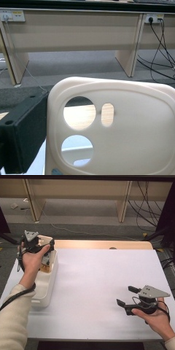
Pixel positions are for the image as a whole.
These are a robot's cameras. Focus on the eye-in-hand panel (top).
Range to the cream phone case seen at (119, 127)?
about 91 millimetres

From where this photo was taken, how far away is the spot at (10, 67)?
about 1494 millimetres

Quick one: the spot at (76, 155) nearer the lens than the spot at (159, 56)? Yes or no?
yes

